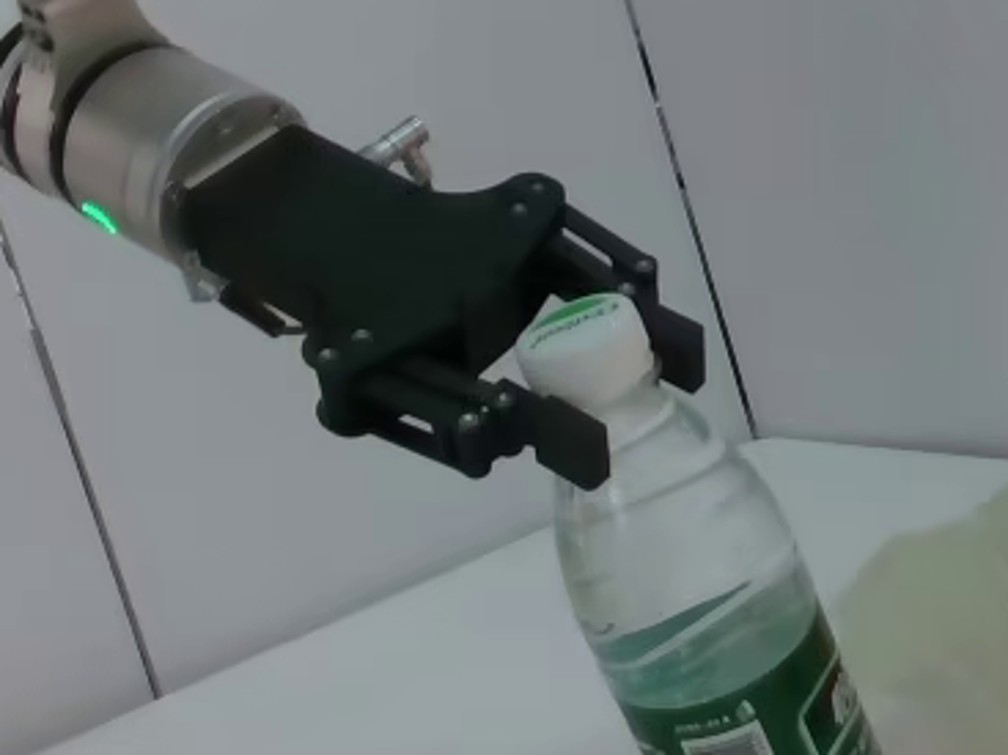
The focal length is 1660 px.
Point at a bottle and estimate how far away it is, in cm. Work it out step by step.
Pixel: (696, 602)
Opposite edges: (595, 655), (802, 567)
Size in pixels = sqrt((802 - 595)**2 + (655 - 567)**2) = 225 px
Physical size ~ 6.3 cm
Distance = focal length * physical size / size in pixels = 1660 * 6.3 / 225 = 46.5 cm
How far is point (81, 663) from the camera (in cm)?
91.2
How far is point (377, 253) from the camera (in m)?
0.44
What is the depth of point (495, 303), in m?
0.43
